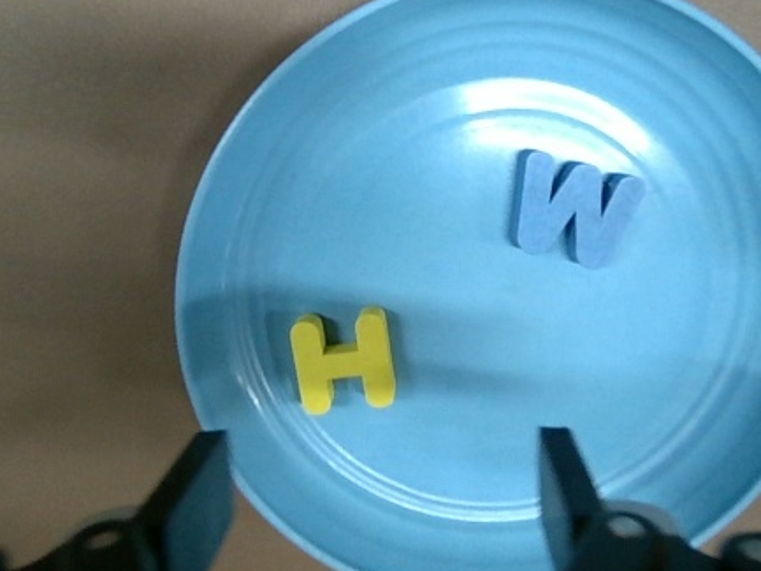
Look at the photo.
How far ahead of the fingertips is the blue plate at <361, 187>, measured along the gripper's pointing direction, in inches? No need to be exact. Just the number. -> 2
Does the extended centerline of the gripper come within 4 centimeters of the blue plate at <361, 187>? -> No.
